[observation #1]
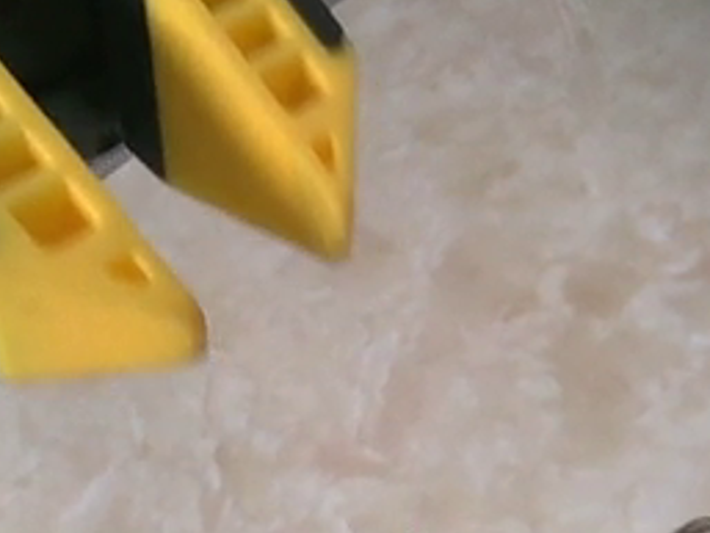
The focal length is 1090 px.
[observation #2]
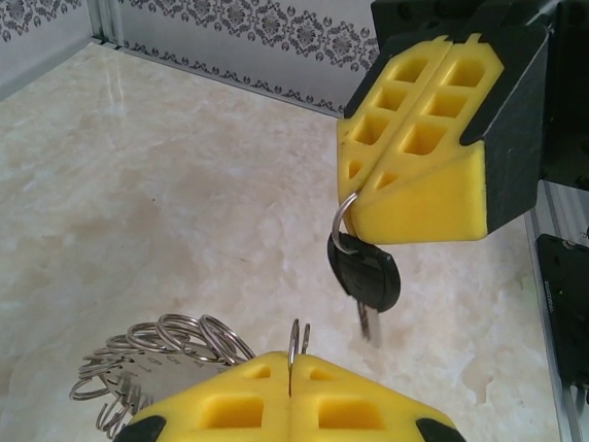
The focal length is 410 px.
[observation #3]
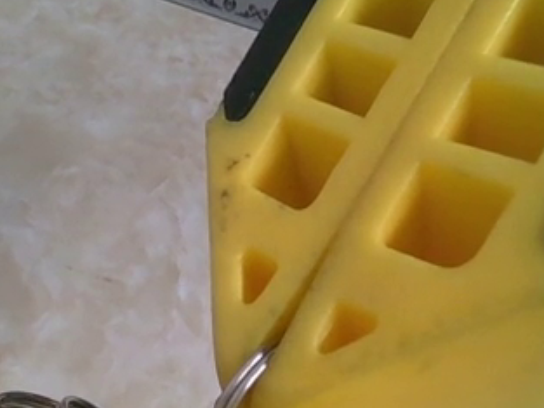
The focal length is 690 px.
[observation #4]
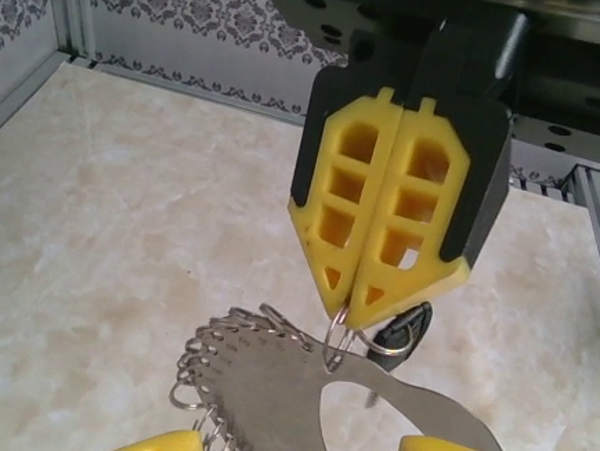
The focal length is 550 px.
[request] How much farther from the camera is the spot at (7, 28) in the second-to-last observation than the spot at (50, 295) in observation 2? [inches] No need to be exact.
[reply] 7 inches
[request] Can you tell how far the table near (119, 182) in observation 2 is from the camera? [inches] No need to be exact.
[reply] 18 inches
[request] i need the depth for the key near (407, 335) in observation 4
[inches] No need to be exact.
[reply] 7 inches
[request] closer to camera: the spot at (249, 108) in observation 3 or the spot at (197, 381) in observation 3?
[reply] the spot at (249, 108) in observation 3
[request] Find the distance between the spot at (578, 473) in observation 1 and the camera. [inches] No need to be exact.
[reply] 18 inches
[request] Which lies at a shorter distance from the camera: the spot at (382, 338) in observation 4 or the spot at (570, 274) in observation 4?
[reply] the spot at (382, 338) in observation 4
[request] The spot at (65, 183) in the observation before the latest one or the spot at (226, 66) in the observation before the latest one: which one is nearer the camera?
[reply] the spot at (65, 183) in the observation before the latest one
